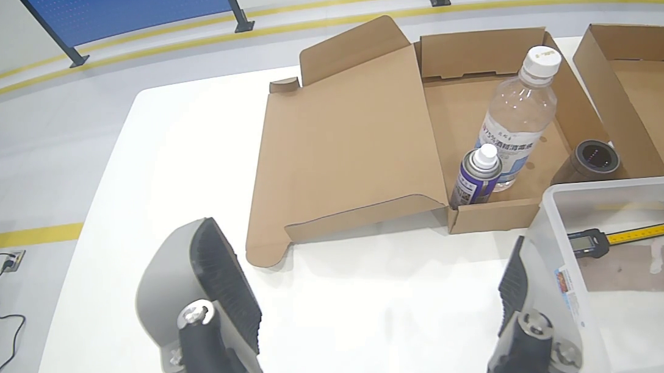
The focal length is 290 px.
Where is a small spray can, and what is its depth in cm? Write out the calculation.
Position in the image: (481, 166)
Opposite edges: (459, 172), (495, 183)
Size in pixels = √((495 − 459)² + (183 − 172)²) = 38 px
Physical size ≈ 4.0 cm
Distance from the camera = focal length × physical size / size in pixels = 290 × 4.0 / 38 = 30.5 cm
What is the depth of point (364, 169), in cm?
39.1
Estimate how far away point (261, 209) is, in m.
0.418
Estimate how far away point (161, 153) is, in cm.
49.9
